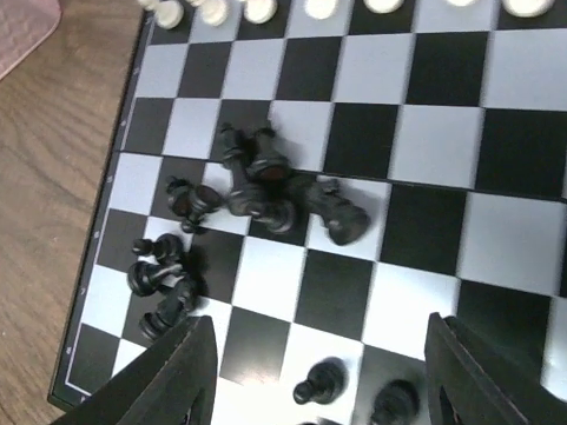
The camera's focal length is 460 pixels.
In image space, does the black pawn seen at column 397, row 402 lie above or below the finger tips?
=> Below.
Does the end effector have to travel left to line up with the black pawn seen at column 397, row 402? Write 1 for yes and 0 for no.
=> 0
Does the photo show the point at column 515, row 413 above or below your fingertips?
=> Below.
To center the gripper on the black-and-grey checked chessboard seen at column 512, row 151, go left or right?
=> Right.
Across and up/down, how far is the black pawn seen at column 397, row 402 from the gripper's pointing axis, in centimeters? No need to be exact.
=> 3 centimeters right, then 7 centimeters down.
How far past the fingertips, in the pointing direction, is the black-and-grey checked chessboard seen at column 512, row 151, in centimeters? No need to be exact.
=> Around 8 centimeters.
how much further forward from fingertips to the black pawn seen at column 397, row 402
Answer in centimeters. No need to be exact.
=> Around 4 centimeters.
